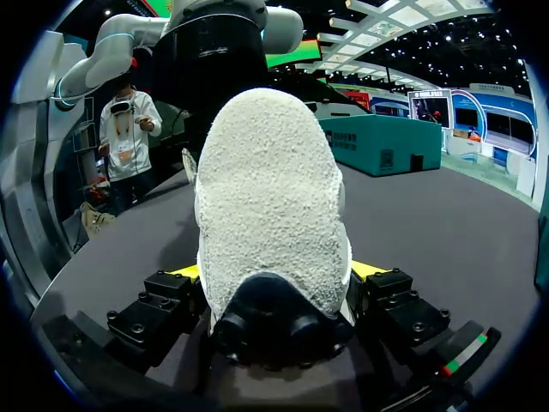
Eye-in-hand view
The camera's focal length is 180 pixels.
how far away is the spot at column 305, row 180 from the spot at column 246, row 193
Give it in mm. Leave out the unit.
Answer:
22
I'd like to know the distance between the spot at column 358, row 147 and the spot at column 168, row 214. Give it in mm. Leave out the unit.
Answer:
450
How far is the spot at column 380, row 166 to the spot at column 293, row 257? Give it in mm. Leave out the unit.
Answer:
382
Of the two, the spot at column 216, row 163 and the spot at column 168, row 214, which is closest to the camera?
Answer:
spot at column 216, row 163
